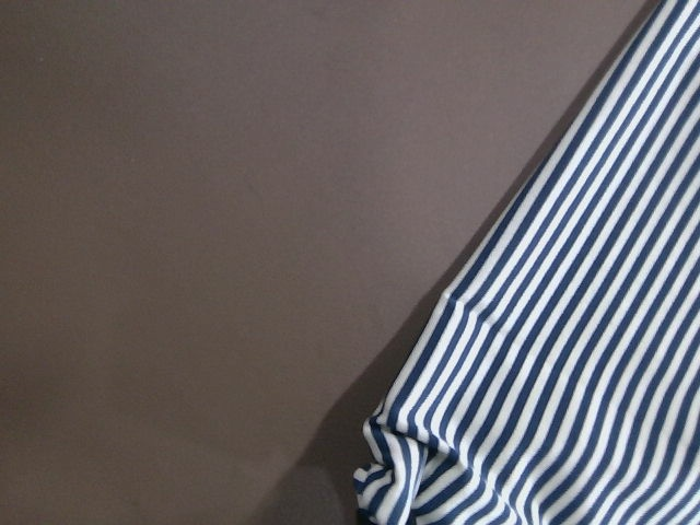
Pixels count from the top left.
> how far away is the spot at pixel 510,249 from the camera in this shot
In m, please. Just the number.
0.175
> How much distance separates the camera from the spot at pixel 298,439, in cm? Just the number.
17.0
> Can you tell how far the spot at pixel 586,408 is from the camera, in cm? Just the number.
17.3
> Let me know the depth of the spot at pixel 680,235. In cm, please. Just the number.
17.8
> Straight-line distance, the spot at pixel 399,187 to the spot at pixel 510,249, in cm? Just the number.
4.4
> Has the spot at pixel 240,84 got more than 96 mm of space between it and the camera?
Yes.
